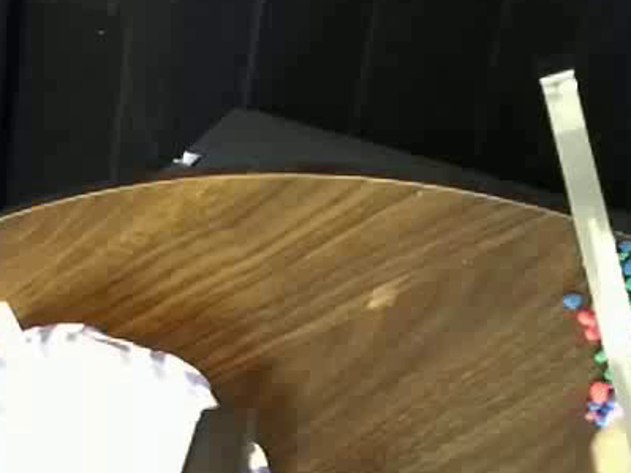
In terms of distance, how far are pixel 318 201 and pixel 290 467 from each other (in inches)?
4.69

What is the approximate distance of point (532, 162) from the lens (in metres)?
1.461

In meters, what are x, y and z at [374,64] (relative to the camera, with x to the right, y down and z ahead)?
(0.073, -0.213, 1.464)

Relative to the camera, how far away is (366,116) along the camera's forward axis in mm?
1483

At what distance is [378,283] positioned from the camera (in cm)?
46.7

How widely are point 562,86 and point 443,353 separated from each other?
11.6 cm

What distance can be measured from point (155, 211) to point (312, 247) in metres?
0.065

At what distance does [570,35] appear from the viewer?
1.414m

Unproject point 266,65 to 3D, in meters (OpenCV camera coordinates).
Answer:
(-0.061, -0.214, 1.487)

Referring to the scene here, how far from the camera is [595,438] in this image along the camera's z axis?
0.472m

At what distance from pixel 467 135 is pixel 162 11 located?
0.414 metres

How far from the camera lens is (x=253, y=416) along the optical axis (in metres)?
0.492

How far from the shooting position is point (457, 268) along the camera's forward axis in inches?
18.15

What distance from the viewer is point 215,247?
47.3 cm

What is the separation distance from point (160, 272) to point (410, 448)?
0.420 feet

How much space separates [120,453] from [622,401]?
0.208 meters

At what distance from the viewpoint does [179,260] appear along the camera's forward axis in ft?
1.564

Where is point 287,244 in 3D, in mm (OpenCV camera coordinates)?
(-11, 4, 468)
